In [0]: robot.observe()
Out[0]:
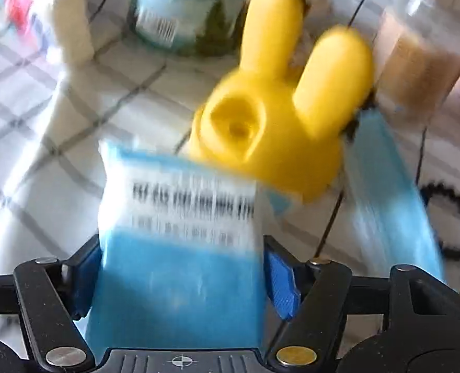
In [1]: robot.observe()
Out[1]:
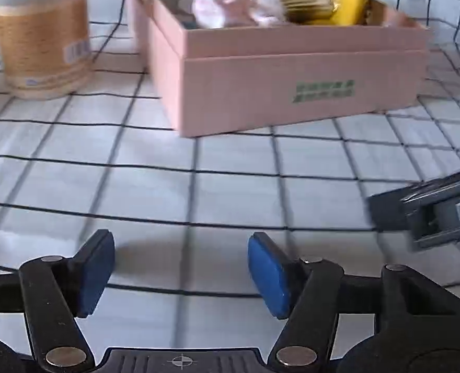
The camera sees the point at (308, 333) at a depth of 7.2 cm.
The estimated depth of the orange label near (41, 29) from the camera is 21.5 cm.
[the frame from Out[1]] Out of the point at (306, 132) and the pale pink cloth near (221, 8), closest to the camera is the pale pink cloth near (221, 8).
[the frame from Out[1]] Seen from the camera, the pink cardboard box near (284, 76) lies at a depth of 22.2 cm.
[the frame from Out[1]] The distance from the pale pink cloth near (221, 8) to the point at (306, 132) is 9.5 cm.
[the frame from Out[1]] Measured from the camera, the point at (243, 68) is 20.9 cm away.
